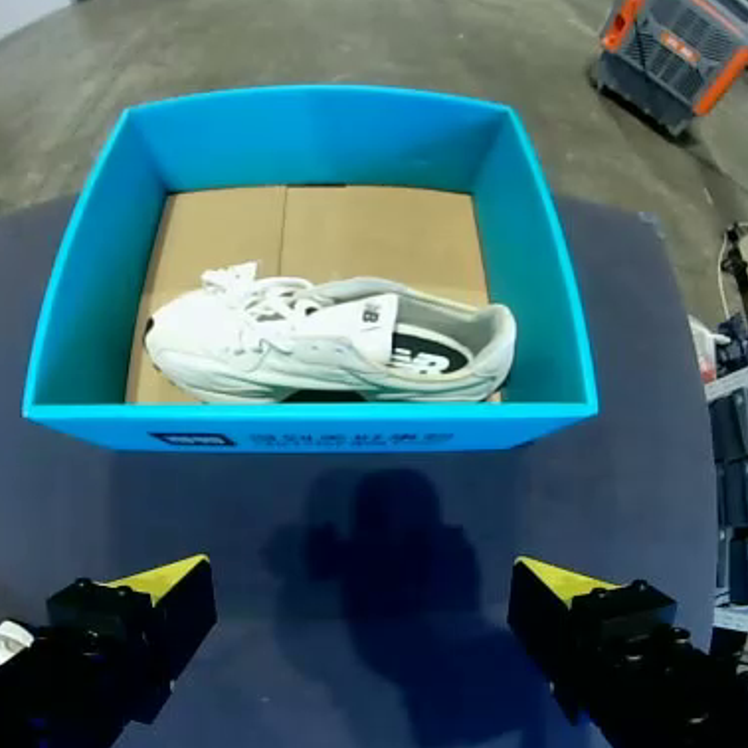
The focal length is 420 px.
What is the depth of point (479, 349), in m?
0.304
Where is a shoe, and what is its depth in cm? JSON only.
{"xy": [246, 337], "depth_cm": 27.8}
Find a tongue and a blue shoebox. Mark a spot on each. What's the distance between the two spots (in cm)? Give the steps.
Tongue: at (365, 321), depth ≈ 26.4 cm
Blue shoebox: at (289, 135), depth ≈ 33.5 cm
Offset across the image ≈ 22.2 cm
Depth offset = 33.5 - 26.4 = 7.1 cm
Distance = sqrt(offset across the image^2 + depth offset^2) = sqrt(22.2^2 + 7.1^2) = 23.3 cm
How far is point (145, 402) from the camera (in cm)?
34.7
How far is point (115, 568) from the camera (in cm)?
31.5
